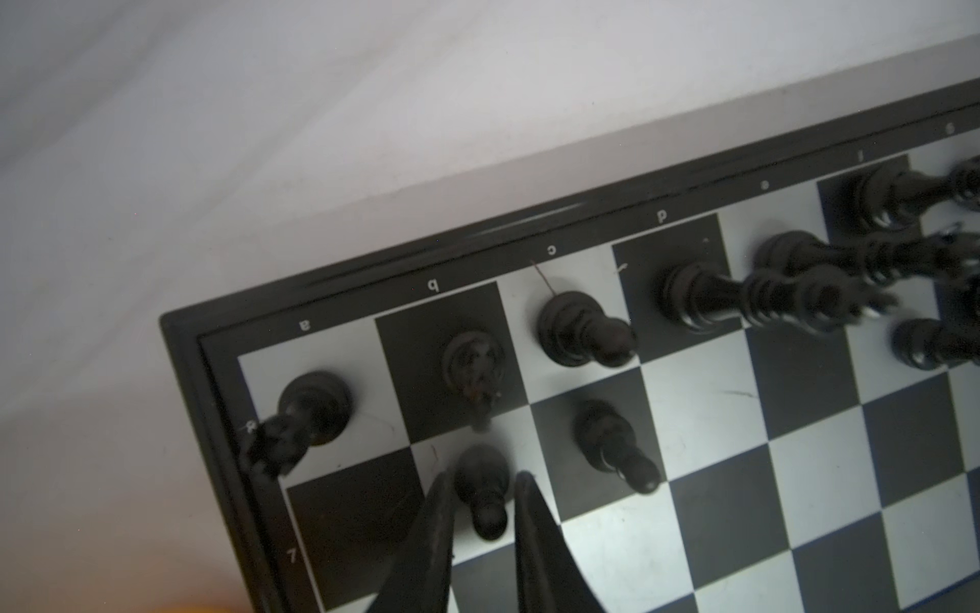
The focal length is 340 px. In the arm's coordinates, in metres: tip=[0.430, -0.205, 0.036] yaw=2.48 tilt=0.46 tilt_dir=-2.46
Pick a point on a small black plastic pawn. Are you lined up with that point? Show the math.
Small black plastic pawn: pixel (482, 493)
Spot straight below the gripper: (482, 497)
Offset right in the image ≈ -0.001 m
Offset up in the image ≈ 0.006 m
Image right, in the arm's axes = (cos(yaw), sin(yaw)) = (cos(2.48), sin(2.48)) = (-0.789, 0.614)
Image up, in the arm's axes = (-sin(yaw), cos(yaw)) = (-0.614, -0.789)
Move = offset right × image right + offset up × image up = -0.001 × (-0.789, 0.614) + 0.006 × (-0.614, -0.789) = (-0.003, -0.005) m
New position = tip + move = (0.430, -0.205) + (-0.003, -0.005) = (0.427, -0.210) m
Distance to move = √((-0.003)² + (-0.005)²) = 0.006 m
Lined up (within 0.02 m)? 0.006 < 0.02, so yes
